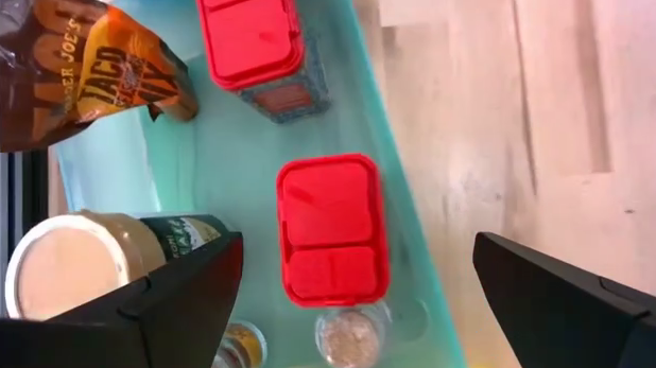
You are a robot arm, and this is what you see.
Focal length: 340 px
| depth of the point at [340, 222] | 0.15 m |
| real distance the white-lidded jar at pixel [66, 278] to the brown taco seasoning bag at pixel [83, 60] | 0.13 m |
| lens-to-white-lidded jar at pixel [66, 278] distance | 0.13 m |
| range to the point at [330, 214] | 0.15 m |
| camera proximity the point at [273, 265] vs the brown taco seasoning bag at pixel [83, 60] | the brown taco seasoning bag at pixel [83, 60] |
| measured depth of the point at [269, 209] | 0.24 m |
